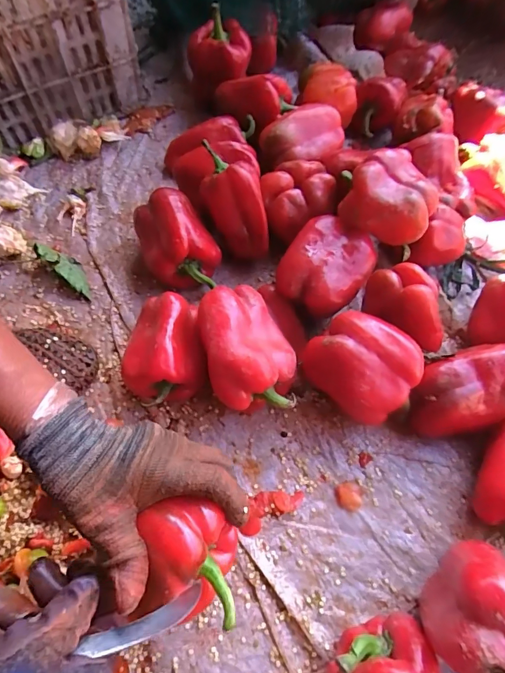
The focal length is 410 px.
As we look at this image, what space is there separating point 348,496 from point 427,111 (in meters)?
0.524

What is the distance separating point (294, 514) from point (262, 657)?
0.118 metres

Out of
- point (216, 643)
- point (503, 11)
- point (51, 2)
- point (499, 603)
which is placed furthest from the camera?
point (503, 11)

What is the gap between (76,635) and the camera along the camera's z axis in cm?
23.0

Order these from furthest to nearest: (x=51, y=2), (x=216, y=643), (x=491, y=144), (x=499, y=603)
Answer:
(x=491, y=144) → (x=51, y=2) → (x=216, y=643) → (x=499, y=603)

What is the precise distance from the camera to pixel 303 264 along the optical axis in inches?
17.12

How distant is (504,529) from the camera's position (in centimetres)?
37.3

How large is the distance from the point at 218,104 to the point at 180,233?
303 mm

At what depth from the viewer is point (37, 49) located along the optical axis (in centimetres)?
52.8

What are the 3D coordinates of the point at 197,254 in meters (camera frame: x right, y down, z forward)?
(-0.063, -0.094, 0.466)

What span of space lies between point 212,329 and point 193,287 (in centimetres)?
13.6

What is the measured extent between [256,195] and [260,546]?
0.363 metres

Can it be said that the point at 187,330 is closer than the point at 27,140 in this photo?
Yes

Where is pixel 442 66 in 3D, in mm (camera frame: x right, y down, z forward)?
(310, -440, 666)

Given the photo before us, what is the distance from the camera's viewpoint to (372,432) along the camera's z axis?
437mm

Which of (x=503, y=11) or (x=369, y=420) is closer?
(x=369, y=420)

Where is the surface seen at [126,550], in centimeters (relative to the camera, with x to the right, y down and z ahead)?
(-8.0, 13.5, 25.7)

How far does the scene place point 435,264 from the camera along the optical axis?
520mm

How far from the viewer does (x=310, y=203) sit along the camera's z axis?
0.492m

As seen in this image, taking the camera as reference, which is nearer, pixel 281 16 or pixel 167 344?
pixel 167 344

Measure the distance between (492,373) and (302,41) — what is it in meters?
0.642

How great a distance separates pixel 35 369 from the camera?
290 millimetres

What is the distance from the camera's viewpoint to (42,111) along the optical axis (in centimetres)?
58.4
